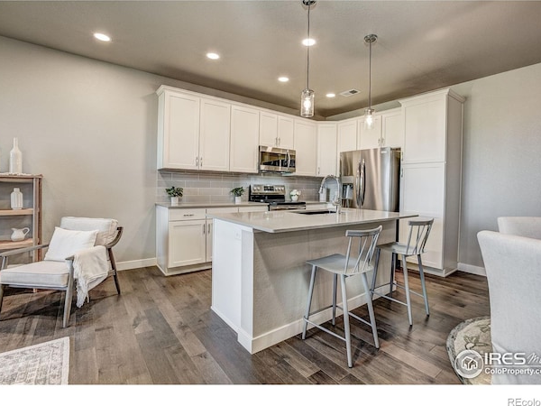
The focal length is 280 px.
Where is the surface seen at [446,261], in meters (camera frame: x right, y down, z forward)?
(2.42, 0.80, 3.75)

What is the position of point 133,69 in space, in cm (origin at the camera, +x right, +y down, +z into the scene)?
(-187, -182, 384)

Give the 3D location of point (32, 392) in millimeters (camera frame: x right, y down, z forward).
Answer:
(-1115, 892, 1332)

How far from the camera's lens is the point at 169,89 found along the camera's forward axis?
3753mm

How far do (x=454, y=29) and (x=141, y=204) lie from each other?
4219mm

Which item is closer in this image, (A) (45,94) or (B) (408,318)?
(B) (408,318)

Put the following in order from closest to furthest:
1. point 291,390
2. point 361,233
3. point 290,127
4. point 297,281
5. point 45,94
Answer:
point 291,390
point 361,233
point 297,281
point 45,94
point 290,127

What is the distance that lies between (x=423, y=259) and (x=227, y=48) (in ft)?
12.3

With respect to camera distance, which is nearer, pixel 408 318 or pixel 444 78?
pixel 408 318

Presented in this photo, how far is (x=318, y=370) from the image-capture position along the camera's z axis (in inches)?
69.6

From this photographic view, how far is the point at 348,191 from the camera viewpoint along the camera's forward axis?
190 inches

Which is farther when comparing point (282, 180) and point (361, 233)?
point (282, 180)

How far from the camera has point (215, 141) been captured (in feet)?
13.6

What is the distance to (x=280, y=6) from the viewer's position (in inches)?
95.7

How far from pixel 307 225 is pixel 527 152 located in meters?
3.41

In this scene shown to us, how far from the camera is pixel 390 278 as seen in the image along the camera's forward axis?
120 inches

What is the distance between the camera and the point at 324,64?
3555 millimetres

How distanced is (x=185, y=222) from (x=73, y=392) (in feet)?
8.11

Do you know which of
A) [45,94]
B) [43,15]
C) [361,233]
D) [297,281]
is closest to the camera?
[361,233]

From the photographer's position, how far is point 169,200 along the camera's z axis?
13.7 ft

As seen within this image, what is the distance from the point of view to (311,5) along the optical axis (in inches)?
94.0

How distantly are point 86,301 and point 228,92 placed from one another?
358 centimetres

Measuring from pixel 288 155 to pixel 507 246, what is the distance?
13.2 ft
